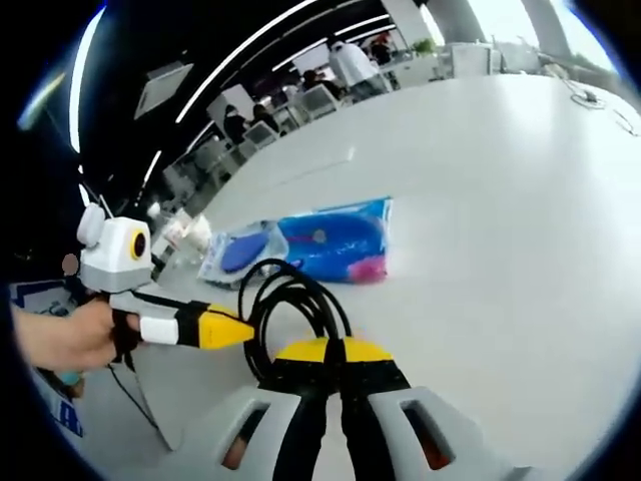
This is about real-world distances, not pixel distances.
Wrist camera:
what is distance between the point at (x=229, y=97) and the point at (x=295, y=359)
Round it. about 515 cm
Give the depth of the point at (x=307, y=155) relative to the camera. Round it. about 53 cm
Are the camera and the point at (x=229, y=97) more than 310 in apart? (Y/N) N
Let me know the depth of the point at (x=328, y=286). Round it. about 20 cm
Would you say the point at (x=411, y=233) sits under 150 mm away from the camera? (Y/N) N
